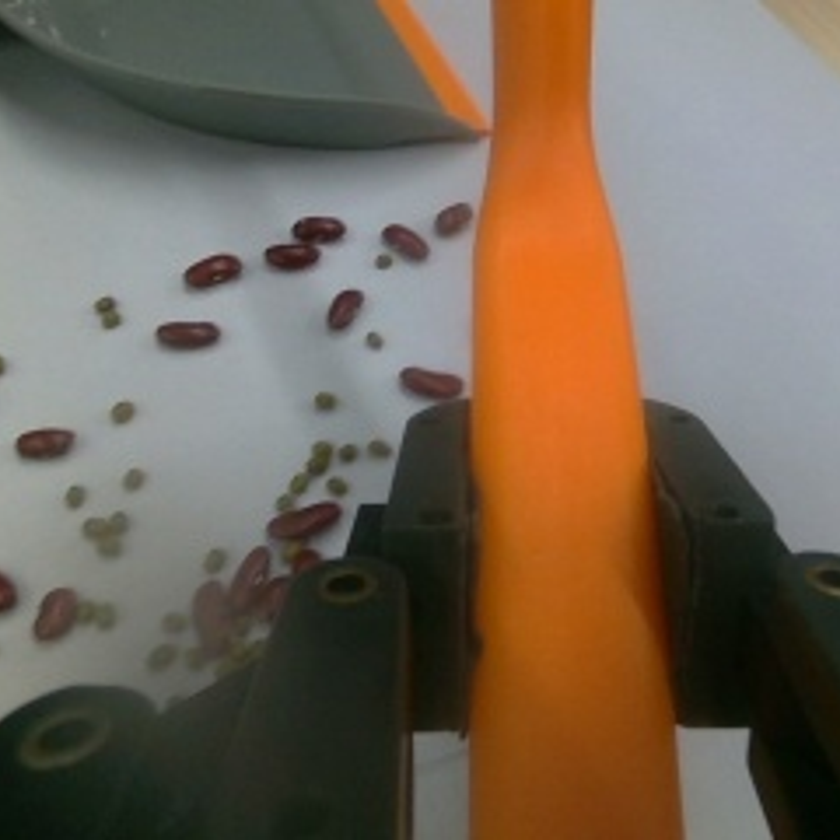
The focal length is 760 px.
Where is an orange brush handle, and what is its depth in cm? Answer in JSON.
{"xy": [572, 775], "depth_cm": 7.3}
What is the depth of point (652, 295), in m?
0.24
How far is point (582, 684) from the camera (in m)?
0.08
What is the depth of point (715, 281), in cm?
24.7
